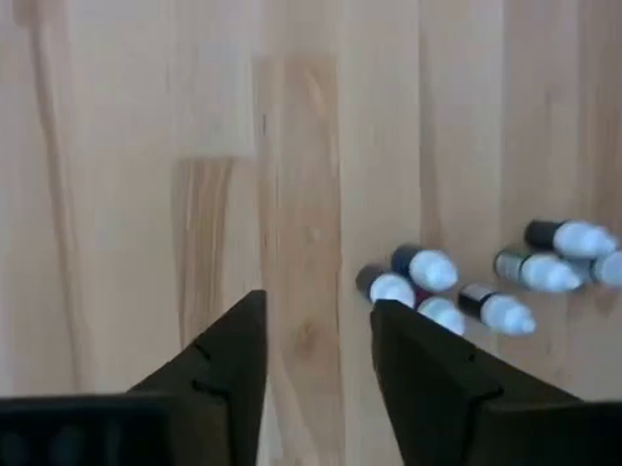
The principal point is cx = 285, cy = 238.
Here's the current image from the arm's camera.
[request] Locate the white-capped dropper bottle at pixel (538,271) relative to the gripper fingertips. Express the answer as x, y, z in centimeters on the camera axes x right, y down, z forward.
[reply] (11.2, -0.3, 9.3)
